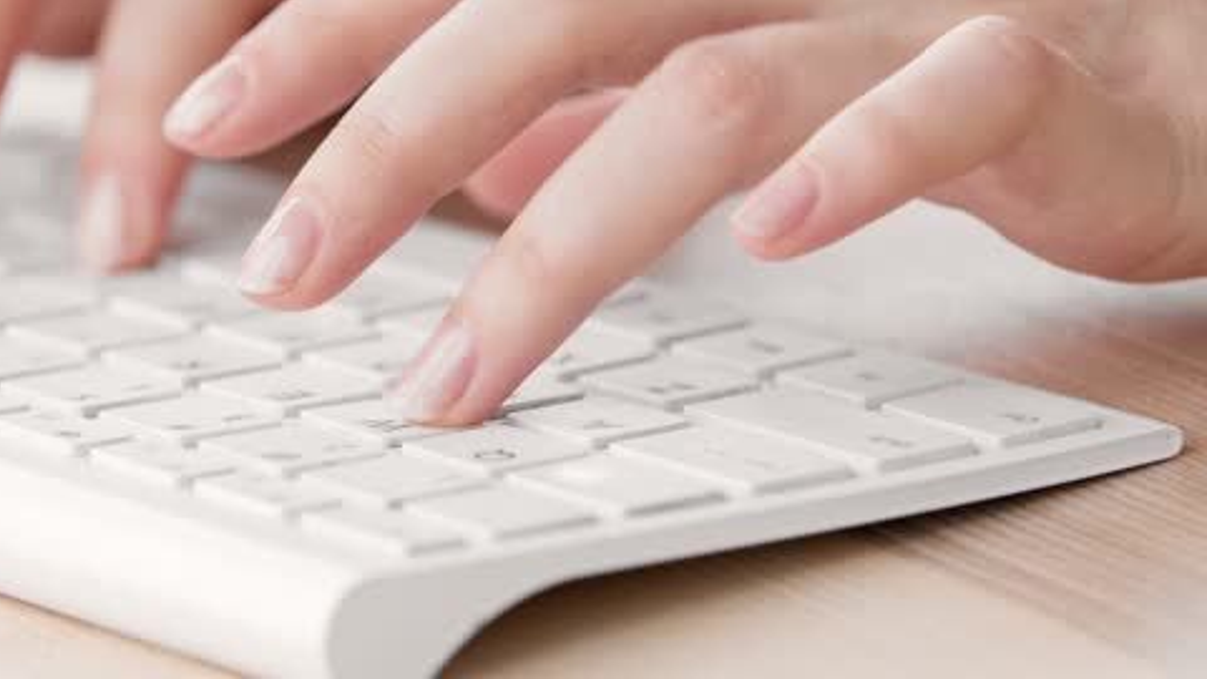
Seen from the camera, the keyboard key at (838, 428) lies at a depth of 426 mm.
